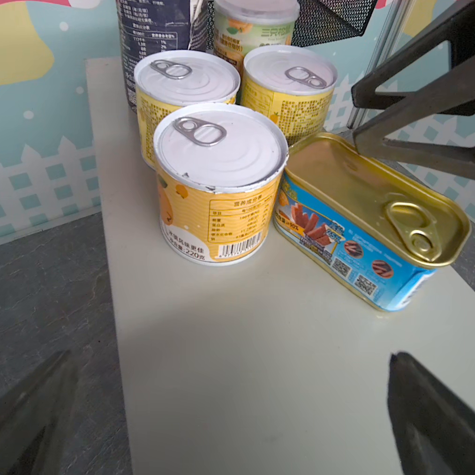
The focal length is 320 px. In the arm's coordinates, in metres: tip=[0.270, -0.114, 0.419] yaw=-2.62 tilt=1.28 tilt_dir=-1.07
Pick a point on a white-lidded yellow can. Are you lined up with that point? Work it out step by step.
White-lidded yellow can: pixel (255, 18)
Going straight down, the gripper lands at: (218, 429)
Gap right in the image: about 0.021 m
Gap up in the image: about 0.242 m
Image right, in the arm's axes = (cos(yaw), sin(yaw)) = (cos(-2.62), sin(-2.62)) = (-0.867, -0.498)
Image up, in the arm's axes = (-sin(yaw), cos(yaw)) = (0.498, -0.867)
Move = gap right * image right + gap up * image up = 0.021 * (-0.867, -0.498) + 0.242 * (0.498, -0.867) = (0.102, -0.220) m
New position = tip + move = (0.270, -0.114) + (0.102, -0.220) = (0.372, -0.334) m
Distance to move = sqrt(0.102^2 + (-0.220)^2) = 0.242 m
Lined up (within 0.02 m)? 0.242 >= 0.02, so no
